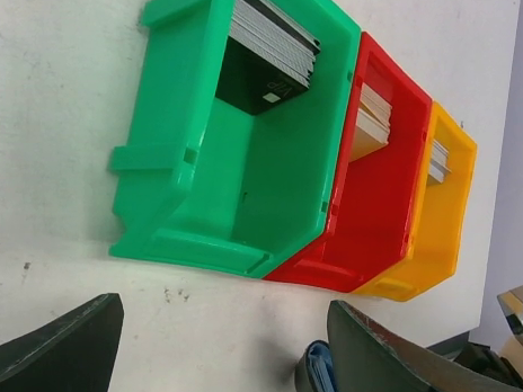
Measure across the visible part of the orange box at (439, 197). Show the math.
True size ≈ 18.3 cm
Endpoints: (396, 300), (466, 134)
Size in pixels = √((466 - 396)² + (300 - 134)²) = 180 px
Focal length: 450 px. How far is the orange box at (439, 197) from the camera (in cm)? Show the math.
Depth = focal length · true size / size in pixels = 450 · 18.3 / 180 = 45.8 cm
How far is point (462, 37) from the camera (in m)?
0.584
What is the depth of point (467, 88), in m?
0.613
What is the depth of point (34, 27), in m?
0.229
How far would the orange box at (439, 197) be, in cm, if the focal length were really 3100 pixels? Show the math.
Depth = focal length · true size / size in pixels = 3100 · 18.3 / 180 = 315.2 cm
